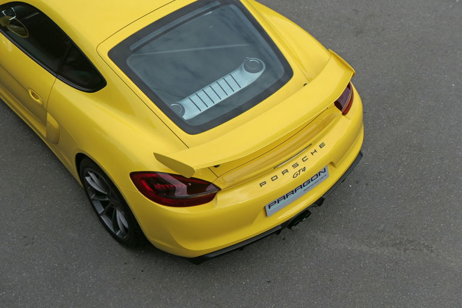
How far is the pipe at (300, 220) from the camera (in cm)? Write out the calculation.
Endpoints: (287, 227), (310, 211)
Physical span ≈ 18.4 cm
Span in the image = √((310 − 287)² + (227 − 211)²) = 28 px
Focal length ≈ 850 px
Depth = focal length × physical span / span in the image = 850 × 18.4 / 28 = 558.6 cm
